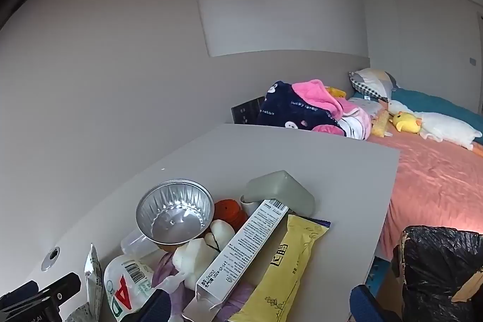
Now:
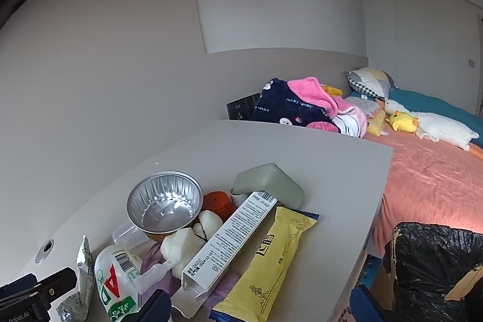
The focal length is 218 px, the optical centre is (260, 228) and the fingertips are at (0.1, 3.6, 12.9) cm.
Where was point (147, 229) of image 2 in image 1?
[158, 239]
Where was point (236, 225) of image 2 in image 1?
[249, 234]
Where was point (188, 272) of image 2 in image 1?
[202, 284]
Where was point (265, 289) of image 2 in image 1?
[280, 300]
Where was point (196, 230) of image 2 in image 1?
[208, 240]
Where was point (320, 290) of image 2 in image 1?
[333, 299]
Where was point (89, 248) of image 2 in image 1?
[97, 257]
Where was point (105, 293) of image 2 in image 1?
[115, 305]
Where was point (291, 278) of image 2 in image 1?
[304, 287]
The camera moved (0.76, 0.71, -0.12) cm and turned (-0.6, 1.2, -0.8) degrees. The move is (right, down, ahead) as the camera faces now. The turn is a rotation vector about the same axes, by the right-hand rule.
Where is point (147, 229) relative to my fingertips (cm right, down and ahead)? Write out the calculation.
Same point in image 1: (158, 239)
Lens distortion: too large to triangulate
Depth by eye ≈ 22.1 cm
Right of the camera ≈ -12.6 cm
Down from the camera ≈ 0.1 cm
Offset = (right, down, depth) − fingertips = (-12.6, 0.1, 22.1) − (0.1, 3.6, 12.9) = (-12.7, -3.5, 9.2) cm
Would the fingertips close on that exact spot? no
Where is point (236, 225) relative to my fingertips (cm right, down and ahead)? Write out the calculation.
Same point in image 1: (249, 234)
Lens distortion: small
Corrected for the turn = (249, 234) rotated by (0.6, -1.2, 0.8) degrees = (244, 232)
Disparity in x = 244 − 236 = 8 px, too small to triangulate
Depth by eye ≈ 21.4 cm
Right of the camera = (x − centre x) × depth / focal length = (236 − 260) × 21.4 / 218 = -2.4 cm
Down from the camera = (y − centre y) × depth / focal length = (225 − 228) × 21.4 / 218 = -0.3 cm
Offset = (right, down, depth) − fingertips = (-2.4, -0.3, 21.4) − (0.1, 3.6, 12.9) = (-2.5, -3.9, 8.5) cm
Would the fingertips close on that exact spot? no
